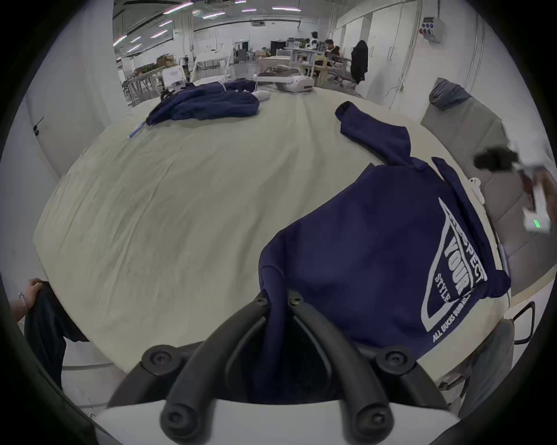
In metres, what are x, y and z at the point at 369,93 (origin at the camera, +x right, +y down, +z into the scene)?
(1.771, -2.544, 2.249)

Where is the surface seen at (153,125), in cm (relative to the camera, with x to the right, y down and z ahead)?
(-40.3, -31.4, 36.7)

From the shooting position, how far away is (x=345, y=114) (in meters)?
0.381

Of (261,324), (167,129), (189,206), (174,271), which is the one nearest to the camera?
(261,324)

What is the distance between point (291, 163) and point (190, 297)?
0.800 ft

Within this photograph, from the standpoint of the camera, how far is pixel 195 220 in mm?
198

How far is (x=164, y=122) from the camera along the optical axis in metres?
0.371

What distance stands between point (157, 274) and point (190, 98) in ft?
1.619

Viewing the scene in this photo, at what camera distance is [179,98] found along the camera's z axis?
1.131 ft

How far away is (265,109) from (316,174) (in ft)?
1.003

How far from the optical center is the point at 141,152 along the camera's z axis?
288 mm

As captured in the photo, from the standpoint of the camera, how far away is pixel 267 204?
0.714 ft

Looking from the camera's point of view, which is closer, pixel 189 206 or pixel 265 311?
pixel 265 311

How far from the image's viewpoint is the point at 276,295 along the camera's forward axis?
95 millimetres

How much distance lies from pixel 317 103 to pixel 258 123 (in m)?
0.294

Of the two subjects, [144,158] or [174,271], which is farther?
[144,158]

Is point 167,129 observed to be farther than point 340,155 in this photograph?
Yes

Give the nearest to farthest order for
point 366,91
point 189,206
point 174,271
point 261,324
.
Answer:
point 261,324
point 174,271
point 189,206
point 366,91

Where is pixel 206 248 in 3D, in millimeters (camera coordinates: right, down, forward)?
(-85, 30, 179)

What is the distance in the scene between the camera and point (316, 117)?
39.0 cm

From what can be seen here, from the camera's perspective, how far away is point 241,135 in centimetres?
31.0

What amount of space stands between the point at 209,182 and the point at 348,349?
256 millimetres

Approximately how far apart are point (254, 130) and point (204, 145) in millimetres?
113
